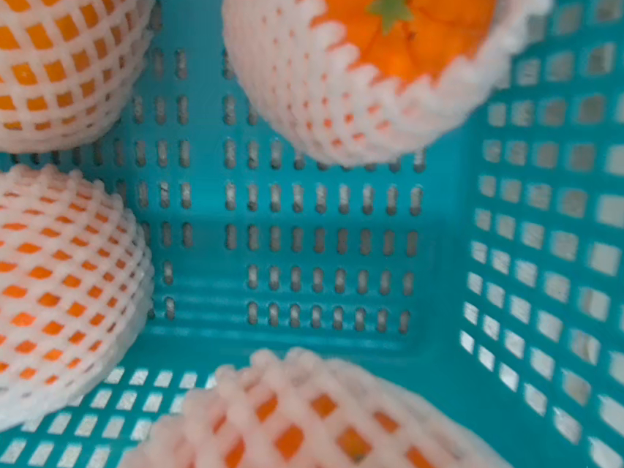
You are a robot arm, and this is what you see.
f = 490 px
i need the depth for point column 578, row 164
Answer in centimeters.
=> Close to 13.0cm.
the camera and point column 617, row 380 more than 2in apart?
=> yes
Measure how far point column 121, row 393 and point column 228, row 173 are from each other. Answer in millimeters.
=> That's roughly 89mm.
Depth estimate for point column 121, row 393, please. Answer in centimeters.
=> Its depth is about 17.9cm.
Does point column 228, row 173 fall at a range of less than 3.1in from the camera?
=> no
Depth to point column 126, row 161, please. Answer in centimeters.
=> 19.0cm or so.
